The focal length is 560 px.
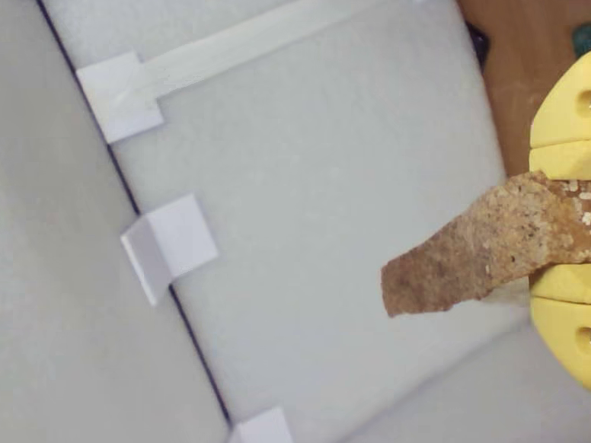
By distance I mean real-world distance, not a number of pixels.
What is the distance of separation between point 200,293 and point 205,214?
0.091 meters

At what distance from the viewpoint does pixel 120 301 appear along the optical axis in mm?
525

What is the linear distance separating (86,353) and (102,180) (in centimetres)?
17.5

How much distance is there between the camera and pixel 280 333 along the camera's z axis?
2.199 ft

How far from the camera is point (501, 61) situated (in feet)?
2.379

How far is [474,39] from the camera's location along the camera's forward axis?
73.7cm

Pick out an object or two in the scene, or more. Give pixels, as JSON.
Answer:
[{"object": "bread", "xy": [505, 246]}]

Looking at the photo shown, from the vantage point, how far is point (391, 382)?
734 mm

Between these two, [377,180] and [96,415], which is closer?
[96,415]

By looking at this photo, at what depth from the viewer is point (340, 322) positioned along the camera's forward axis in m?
0.697

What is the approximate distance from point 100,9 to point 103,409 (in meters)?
0.380

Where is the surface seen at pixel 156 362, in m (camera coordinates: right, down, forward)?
(-0.140, 0.143, 0.559)

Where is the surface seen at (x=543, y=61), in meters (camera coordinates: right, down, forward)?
(0.274, -0.178, 0.677)

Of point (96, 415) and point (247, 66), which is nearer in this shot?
point (96, 415)

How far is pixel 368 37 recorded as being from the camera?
676 millimetres

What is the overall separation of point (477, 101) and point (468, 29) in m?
0.089

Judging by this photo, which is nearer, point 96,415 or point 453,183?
point 96,415

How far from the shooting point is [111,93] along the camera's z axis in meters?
0.562
